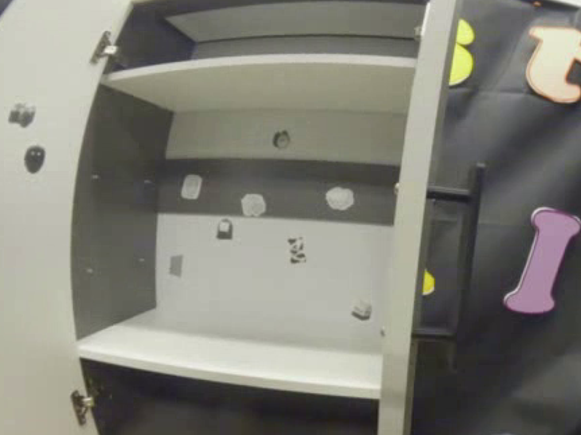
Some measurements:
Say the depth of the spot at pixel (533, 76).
Approx. 94.4 cm.
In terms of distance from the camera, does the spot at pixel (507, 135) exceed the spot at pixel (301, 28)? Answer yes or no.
Yes.
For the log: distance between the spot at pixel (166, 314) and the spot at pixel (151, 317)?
Approx. 4.1 cm.
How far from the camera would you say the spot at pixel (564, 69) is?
Approx. 92.5 cm.
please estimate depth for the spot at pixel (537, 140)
Approx. 94.1 cm.
